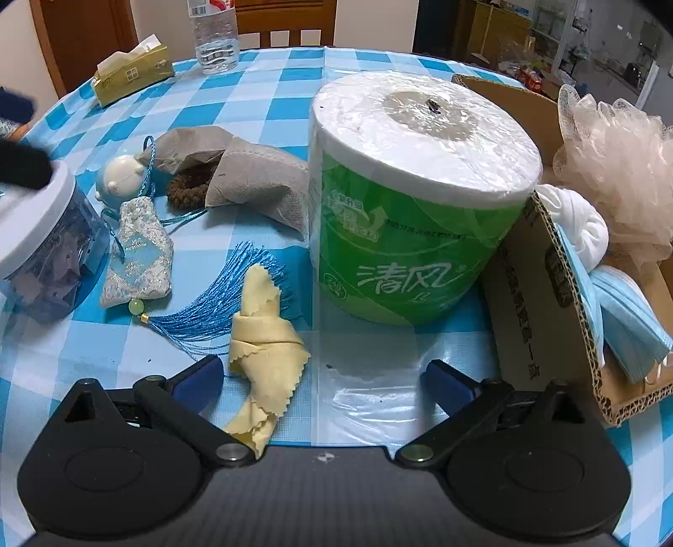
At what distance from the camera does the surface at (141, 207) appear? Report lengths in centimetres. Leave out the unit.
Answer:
17.7
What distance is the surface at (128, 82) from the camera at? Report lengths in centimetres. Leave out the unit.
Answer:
32.9
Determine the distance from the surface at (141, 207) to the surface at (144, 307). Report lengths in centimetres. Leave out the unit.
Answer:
6.8
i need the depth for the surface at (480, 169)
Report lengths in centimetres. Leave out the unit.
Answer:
8.8
